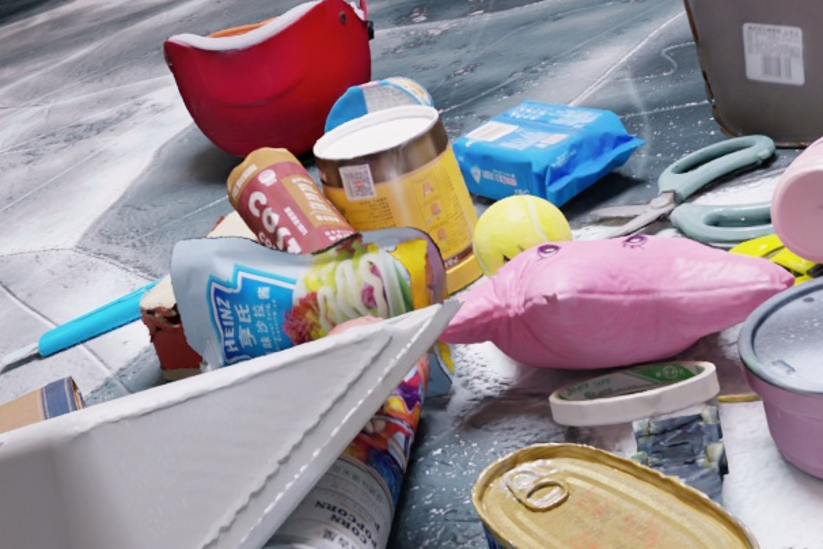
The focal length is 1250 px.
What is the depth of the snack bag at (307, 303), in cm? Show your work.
Endpoints: (175, 309), (445, 294)
Physical size ≈ 17.0 cm
Apparent size = √((445 - 175)² + (309 - 294)²) = 270 px
Distance = focal length · physical size / apparent size = 1250 · 17.0 / 270 = 78.7 cm
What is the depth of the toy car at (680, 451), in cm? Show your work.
Endpoints: (714, 402), (714, 500)
Physical size ≈ 4.7 cm
Apparent size = 500 - 402 = 98 px
Distance = focal length · physical size / apparent size = 1250 · 4.7 / 98 = 59.9 cm
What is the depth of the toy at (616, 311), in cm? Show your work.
Endpoints: (452, 318), (791, 284)
Physical size ≈ 18.9 cm
Apparent size = √((791 - 452)² + (318 - 284)²) = 341 px
Distance = focal length · physical size / apparent size = 1250 · 18.9 / 341 = 69.3 cm
